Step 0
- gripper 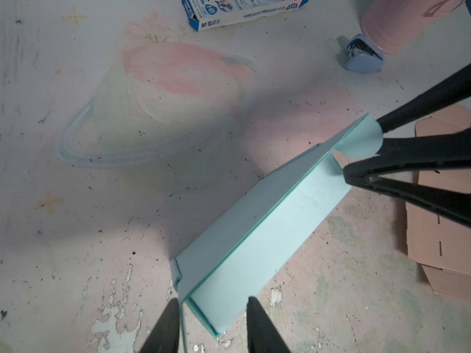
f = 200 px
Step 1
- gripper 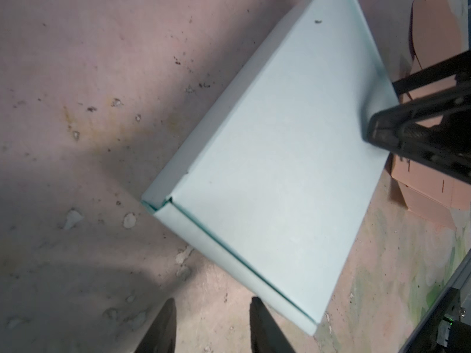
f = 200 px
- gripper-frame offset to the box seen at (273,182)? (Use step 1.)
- right 0.029 m / up 0.051 m / forward 0.021 m
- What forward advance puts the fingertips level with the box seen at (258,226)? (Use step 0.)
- around 0.039 m
